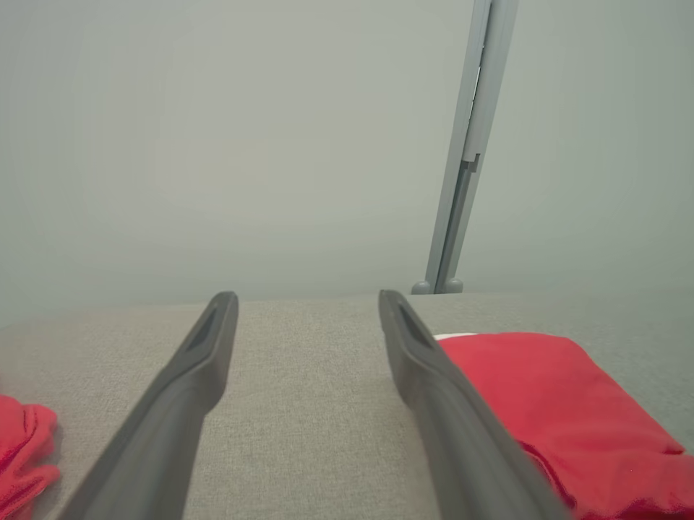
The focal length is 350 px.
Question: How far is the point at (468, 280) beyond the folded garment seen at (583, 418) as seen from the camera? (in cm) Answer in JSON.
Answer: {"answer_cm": 59.4}

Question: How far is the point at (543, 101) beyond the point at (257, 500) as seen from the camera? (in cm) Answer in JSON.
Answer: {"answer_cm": 47.4}

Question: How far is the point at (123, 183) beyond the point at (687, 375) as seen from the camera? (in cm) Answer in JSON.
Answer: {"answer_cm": 23.7}

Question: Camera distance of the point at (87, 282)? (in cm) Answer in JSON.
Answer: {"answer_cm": 62.0}

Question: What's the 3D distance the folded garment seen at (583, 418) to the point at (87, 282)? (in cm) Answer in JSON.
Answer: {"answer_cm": 74.9}

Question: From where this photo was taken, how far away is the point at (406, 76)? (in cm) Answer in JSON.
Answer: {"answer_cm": 60.7}

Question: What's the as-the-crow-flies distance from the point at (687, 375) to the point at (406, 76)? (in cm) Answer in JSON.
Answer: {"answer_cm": 53.8}

